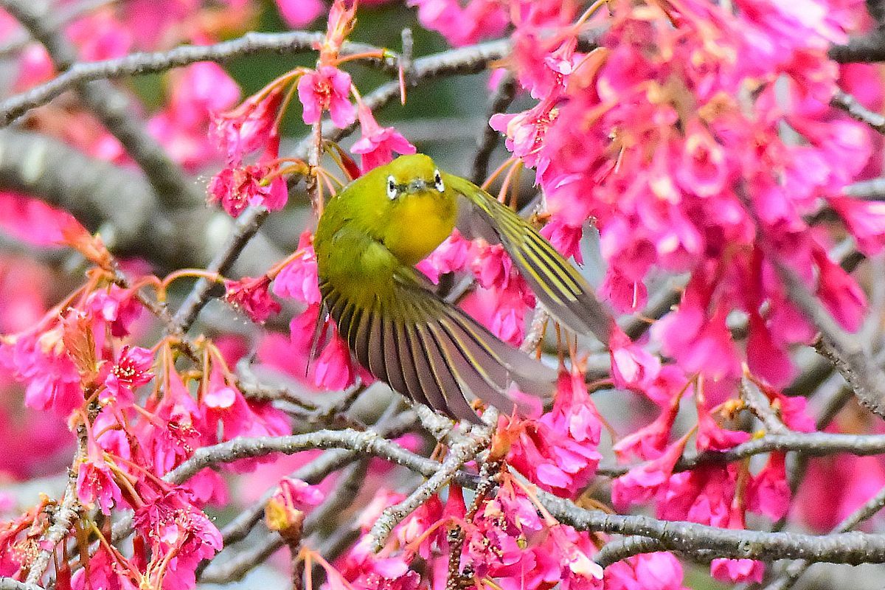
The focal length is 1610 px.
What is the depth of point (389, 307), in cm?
54.0
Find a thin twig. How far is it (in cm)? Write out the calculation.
Position in the image: (431, 484)
Endpoints: (372, 540), (490, 426)
Size in the image = sqrt((490 - 372)**2 + (540 - 426)**2) = 164 px
Real size ~ 4.5 cm
Depth = focal length * real size / size in the image = 1610 * 4.5 / 164 = 44.2 cm
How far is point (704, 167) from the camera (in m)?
0.382
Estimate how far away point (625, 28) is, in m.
0.394
